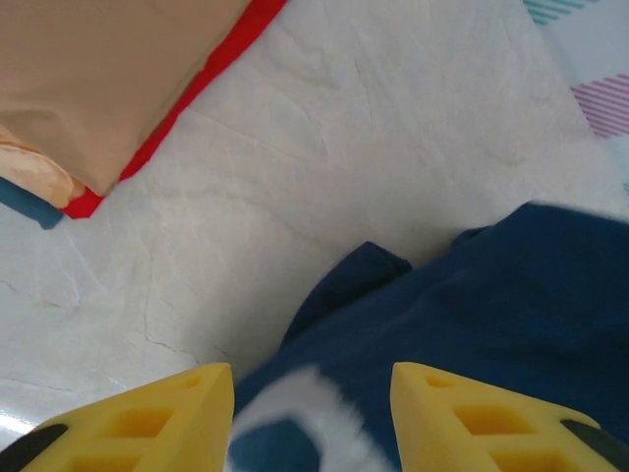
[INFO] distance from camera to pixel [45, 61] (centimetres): 16
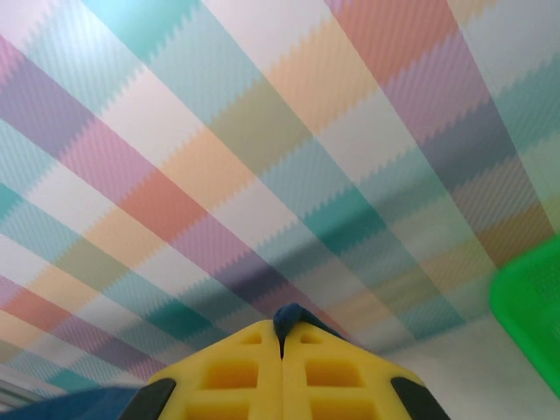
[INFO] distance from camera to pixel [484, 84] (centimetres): 36
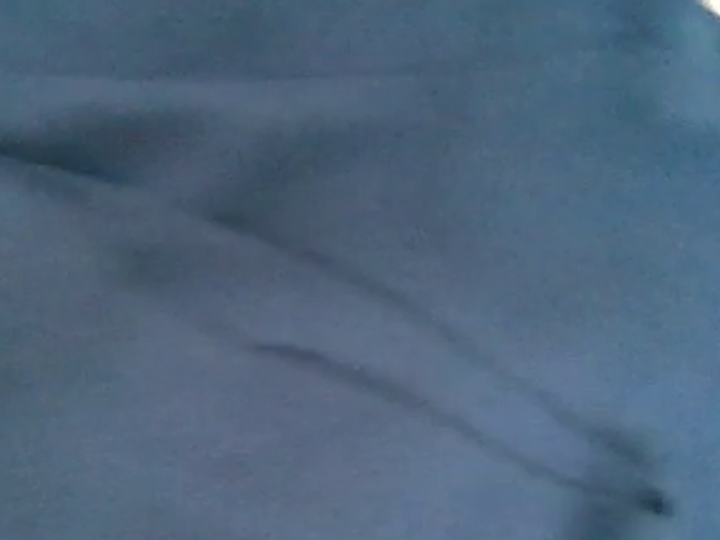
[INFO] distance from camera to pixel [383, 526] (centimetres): 15
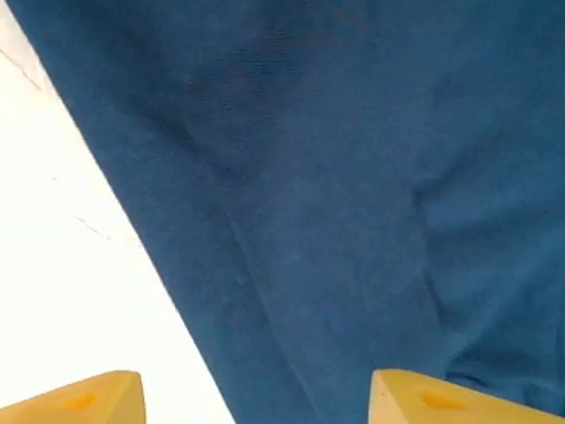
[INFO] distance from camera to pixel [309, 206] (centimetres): 16
